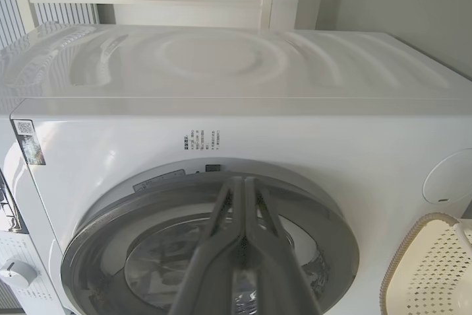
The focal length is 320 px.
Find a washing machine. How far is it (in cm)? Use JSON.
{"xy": [93, 133], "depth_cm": 41.4}
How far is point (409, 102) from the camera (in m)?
0.48
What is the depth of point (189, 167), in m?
0.45
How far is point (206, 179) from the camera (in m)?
0.43
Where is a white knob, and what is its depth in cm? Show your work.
Location: (17, 274)
Edge pixels: (3, 265), (31, 282)
Size in pixels = √((31 − 3)² + (282 − 265)²) = 33 px
Actual size ≈ 5.4 cm
Depth = focal length × actual size ÷ size in pixels = 320 × 5.4 ÷ 33 = 52.4 cm
